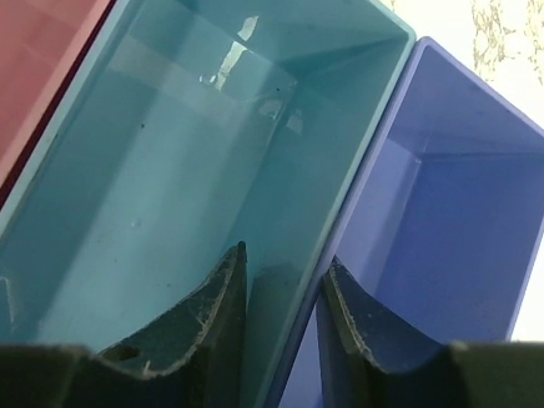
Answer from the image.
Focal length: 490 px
**Question:** What's the camera depth reading for the blue-violet bin at <461, 206> (inches)? Tell me briefly.
**Answer:** Somewhere near 7 inches.

**Question:** How much is the distance from the blue-violet bin at <461, 206> to the blue bin at <200, 131> (inches)? Tell me briefly.
**Answer:** Roughly 4 inches.

**Question:** Need depth of the blue bin at <200, 131> from the camera. I need it in inches. Tell me briefly.
**Answer:** The camera is 7 inches from the blue bin at <200, 131>.

**Question:** Calculate the distance from pixel <448, 288> to pixel <251, 292>. I need it in inches. Tell me briefly.
**Answer:** ~3 inches

**Question:** What's the distance between pixel <115, 132> and pixel <468, 387> (inches)? Tell me briefly.
**Answer:** Approximately 6 inches.

**Question:** Which of these is closer to the viewer: pixel <448, 288> or pixel <251, 292>? Tell me briefly.
**Answer:** Pixel <251, 292> is nearer the lens.

